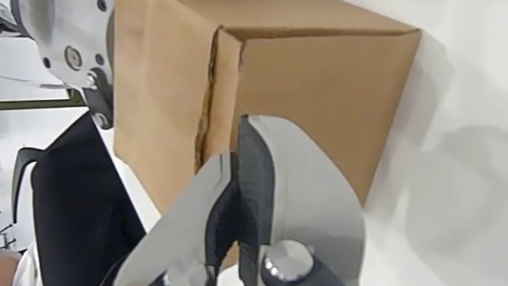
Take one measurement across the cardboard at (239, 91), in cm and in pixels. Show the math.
Real span ≈ 11.4 cm
Edges: (114, 91), (401, 91)
Apparent span = 401 - 114 = 287 px
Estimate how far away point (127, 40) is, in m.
0.18
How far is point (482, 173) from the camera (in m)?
0.15
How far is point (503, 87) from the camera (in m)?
0.14
